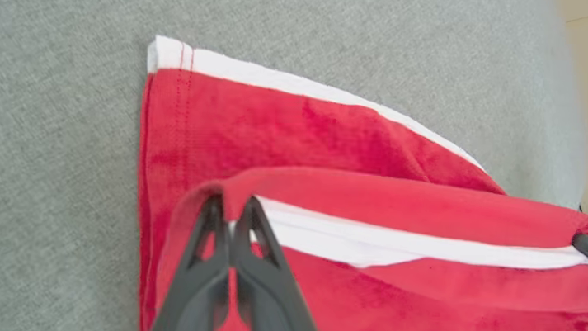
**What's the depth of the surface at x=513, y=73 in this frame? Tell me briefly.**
Around 40.2 centimeters.

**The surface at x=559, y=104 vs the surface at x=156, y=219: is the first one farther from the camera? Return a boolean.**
true

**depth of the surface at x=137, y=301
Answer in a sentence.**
It's 16.3 centimeters away.

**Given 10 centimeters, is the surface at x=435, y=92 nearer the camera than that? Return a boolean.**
false

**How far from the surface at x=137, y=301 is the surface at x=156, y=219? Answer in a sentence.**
The distance is about 3.5 centimeters.

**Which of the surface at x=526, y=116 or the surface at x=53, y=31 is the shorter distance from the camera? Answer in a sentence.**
The surface at x=53, y=31 is the nearer one.

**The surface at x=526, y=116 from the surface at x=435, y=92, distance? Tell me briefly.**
Straight line: 14.5 centimeters.

